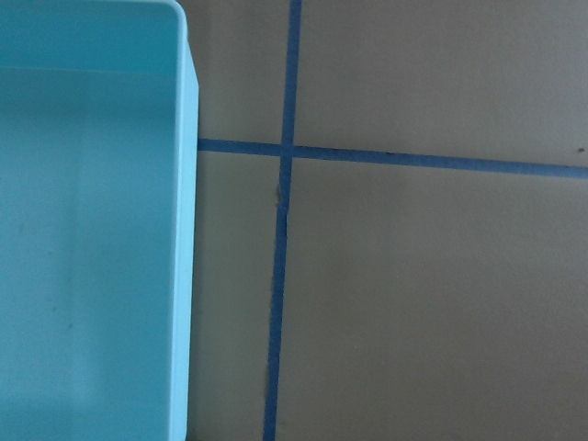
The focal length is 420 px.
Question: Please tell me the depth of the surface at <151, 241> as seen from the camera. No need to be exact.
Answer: About 35cm

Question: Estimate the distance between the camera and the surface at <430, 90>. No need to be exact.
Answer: About 37cm

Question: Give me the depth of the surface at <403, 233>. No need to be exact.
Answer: About 37cm

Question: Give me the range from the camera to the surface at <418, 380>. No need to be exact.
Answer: About 36cm

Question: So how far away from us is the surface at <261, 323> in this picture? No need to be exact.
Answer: About 36cm

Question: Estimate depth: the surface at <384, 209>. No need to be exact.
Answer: About 37cm

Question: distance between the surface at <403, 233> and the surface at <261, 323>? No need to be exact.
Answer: About 14cm

